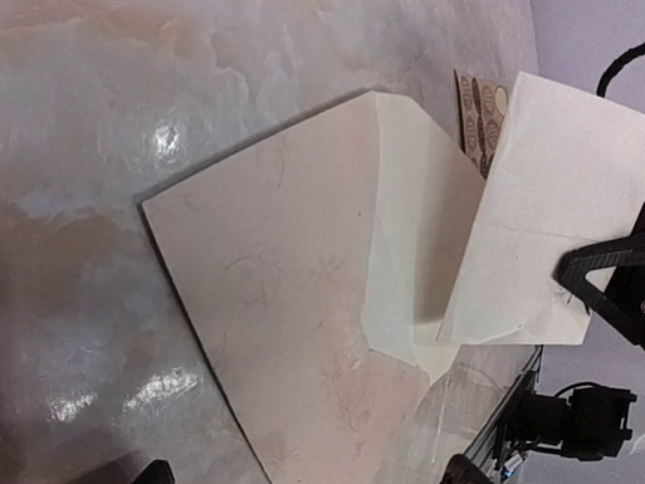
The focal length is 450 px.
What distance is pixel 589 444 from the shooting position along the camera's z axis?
16.60 inches

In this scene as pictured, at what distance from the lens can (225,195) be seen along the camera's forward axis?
11.6 cm

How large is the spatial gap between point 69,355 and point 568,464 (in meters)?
0.836

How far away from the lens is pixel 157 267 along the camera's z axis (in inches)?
3.93

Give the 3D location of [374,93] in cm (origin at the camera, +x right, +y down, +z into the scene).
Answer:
(2.2, -6.2, 17.8)

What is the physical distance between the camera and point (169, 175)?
0.333 feet

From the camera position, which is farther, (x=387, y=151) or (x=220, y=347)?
(x=387, y=151)

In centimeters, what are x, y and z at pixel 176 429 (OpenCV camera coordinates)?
(-3.8, 4.8, 10.4)

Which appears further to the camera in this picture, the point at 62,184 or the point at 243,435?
the point at 243,435

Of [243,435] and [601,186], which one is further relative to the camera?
[601,186]

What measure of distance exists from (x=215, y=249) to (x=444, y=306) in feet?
0.564

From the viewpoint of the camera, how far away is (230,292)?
0.119 metres

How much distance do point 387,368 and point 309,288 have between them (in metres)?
0.076

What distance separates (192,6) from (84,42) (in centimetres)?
3.4

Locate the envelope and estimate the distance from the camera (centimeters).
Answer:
[277,336], 13.5 centimeters

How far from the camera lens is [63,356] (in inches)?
3.15

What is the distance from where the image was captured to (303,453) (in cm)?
14.9

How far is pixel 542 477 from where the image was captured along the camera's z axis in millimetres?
669
